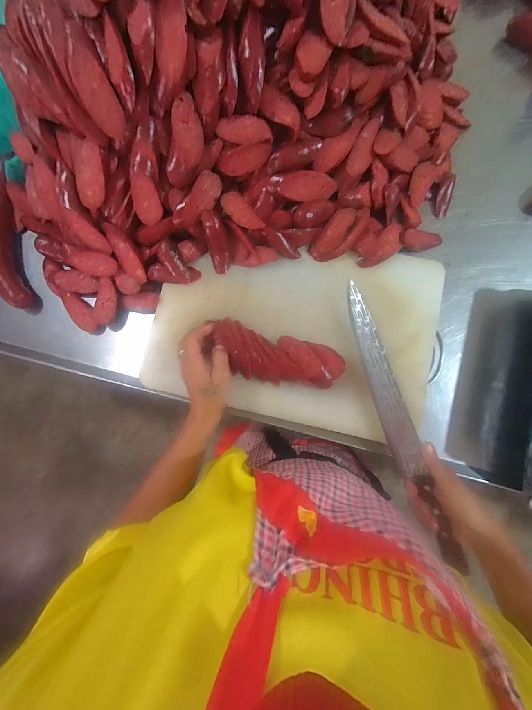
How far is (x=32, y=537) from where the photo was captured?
1152 millimetres

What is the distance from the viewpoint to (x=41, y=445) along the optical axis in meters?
1.23

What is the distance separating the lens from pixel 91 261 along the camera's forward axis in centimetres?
43.3

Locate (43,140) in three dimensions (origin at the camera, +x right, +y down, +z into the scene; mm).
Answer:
(-312, -301, 373)

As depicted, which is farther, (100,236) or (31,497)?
(31,497)

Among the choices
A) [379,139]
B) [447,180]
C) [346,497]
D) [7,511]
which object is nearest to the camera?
[346,497]

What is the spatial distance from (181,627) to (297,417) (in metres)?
0.28

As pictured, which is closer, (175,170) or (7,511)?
(175,170)

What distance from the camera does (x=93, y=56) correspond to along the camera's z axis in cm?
30.4

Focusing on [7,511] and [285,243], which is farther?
[7,511]

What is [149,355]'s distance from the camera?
0.43 meters

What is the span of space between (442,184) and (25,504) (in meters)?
1.81

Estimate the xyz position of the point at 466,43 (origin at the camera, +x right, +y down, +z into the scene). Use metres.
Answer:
(0.381, -0.592, 0.506)

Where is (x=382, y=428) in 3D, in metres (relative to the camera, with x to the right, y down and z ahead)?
(0.169, 0.106, 0.385)

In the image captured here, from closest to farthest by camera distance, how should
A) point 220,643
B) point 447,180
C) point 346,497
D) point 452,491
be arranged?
point 220,643 → point 346,497 → point 452,491 → point 447,180

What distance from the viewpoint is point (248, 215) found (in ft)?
1.31

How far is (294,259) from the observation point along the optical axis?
0.43 m

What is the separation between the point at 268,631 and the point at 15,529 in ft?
5.16

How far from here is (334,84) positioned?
329 millimetres

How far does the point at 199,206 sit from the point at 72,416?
51.33 inches

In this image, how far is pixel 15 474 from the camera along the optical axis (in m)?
1.19

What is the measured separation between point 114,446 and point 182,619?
1.22m

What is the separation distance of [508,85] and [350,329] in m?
0.56
